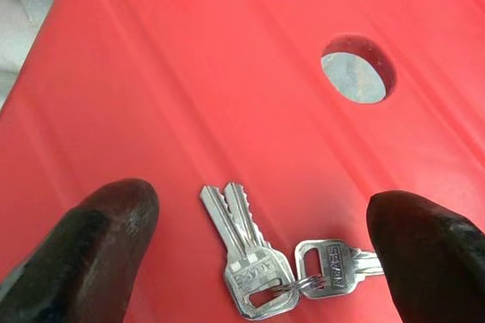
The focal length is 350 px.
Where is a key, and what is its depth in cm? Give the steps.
Position in the image: (345, 266)
Edge pixels: (336, 239), (342, 295)
Size in pixels = sqrt((342 - 336)^2 + (295 - 239)^2) = 56 px
Real size: about 1.7 cm
Depth = focal length * real size / size in pixels = 350 * 1.7 / 56 = 10.6 cm
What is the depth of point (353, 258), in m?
0.11
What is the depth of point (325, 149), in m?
0.12
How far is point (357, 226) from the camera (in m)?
0.11
